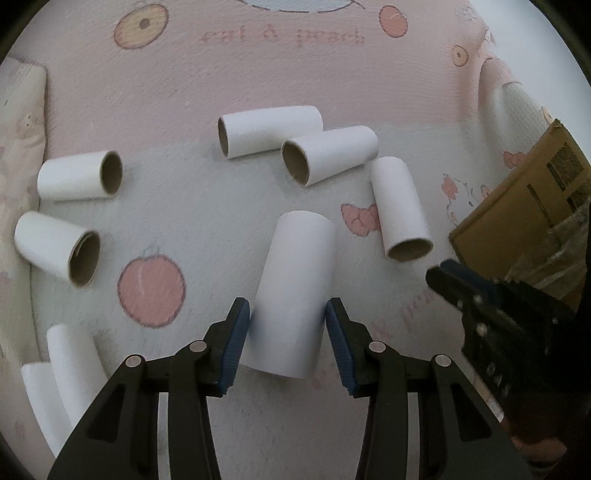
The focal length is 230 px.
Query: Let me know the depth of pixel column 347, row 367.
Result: 0.08 m
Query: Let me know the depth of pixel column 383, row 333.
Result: 0.15 m
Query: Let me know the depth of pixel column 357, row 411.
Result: 0.12 m
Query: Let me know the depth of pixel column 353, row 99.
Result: 0.25 m
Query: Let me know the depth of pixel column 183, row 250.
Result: 0.14 m
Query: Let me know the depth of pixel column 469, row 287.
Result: 0.10 m
